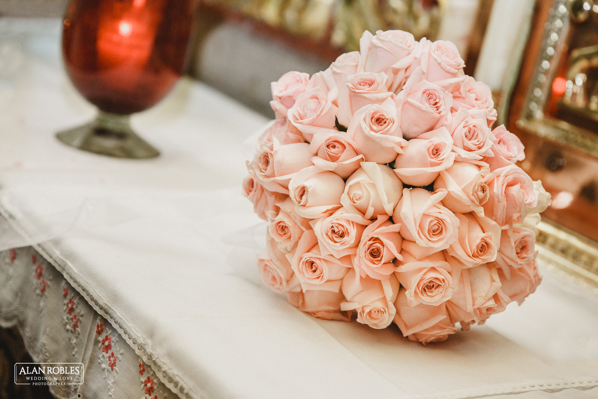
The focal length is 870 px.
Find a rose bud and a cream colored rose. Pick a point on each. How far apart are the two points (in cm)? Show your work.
Rose bud: at (422, 106), depth ≈ 64.1 cm
Cream colored rose: at (372, 191), depth ≈ 63.8 cm
Offset in the image plane ≈ 7.2 cm
Depth offset = 64.1 - 63.8 = 0.3 cm
Total distance = sqrt(offset in the image plane^2 + depth offset^2) = sqrt(7.2^2 + 0.3^2) = 7.2 cm
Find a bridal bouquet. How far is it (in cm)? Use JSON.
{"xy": [394, 193], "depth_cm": 64.5}
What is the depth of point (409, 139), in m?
0.666
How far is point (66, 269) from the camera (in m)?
0.730
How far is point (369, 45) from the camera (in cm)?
68.9
